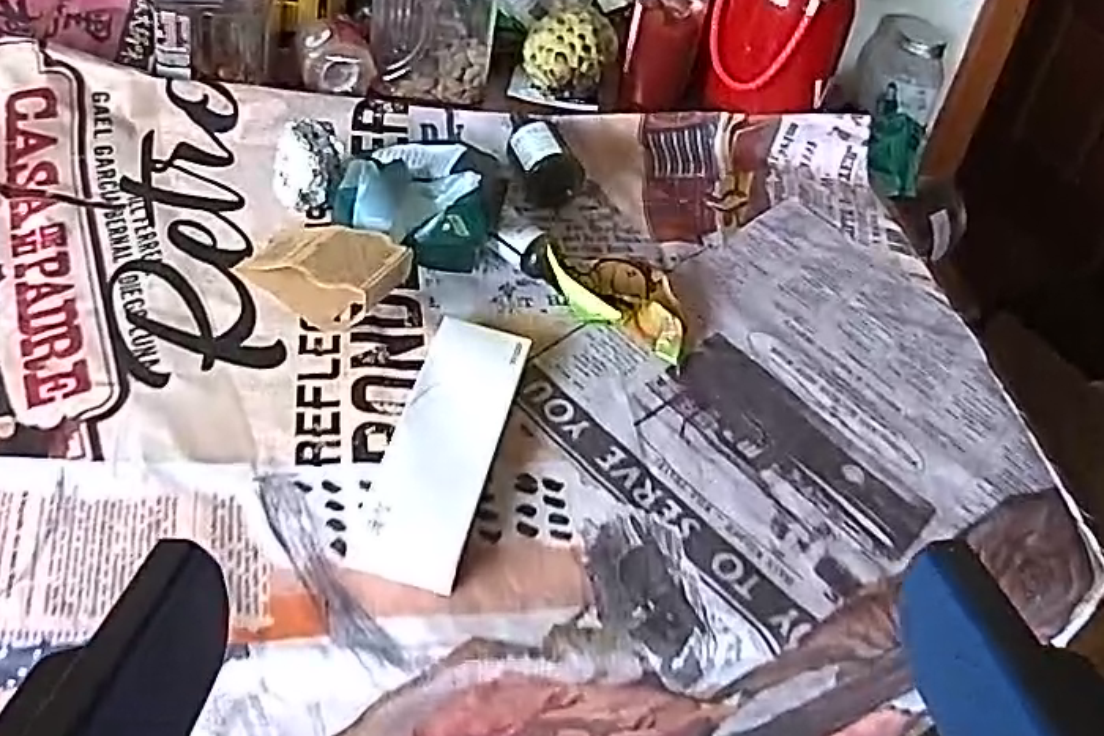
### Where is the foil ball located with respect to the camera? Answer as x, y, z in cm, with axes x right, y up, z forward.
[-15.8, 7.9, 57.1]

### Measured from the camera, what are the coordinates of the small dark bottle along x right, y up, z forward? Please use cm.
[-1.2, 8.7, 62.5]

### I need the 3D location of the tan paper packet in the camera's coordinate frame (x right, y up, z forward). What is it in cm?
[-12.5, 1.3, 49.7]

